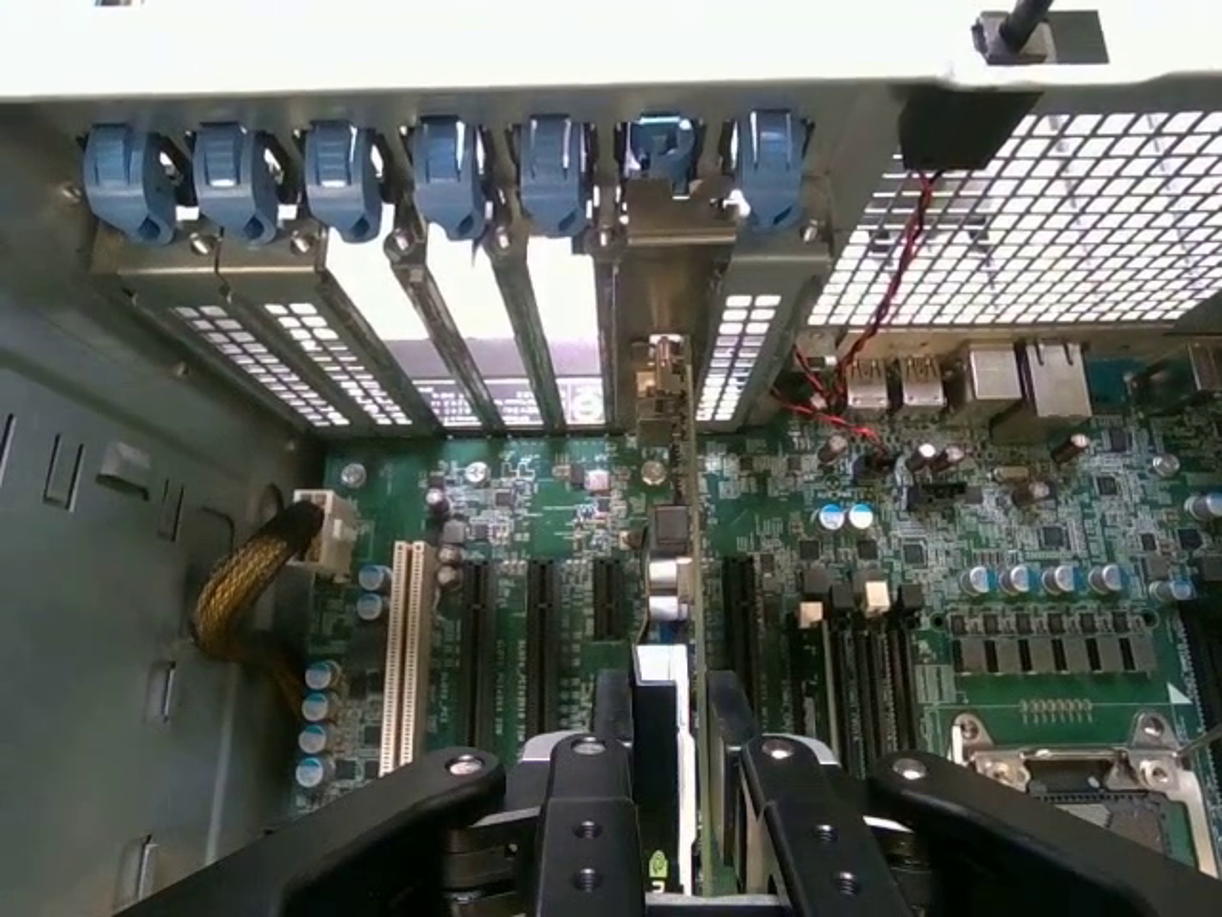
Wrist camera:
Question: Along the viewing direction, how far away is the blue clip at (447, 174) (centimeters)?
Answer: 13.6

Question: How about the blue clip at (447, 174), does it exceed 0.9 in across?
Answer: no

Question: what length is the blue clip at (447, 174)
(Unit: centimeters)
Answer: 2.2

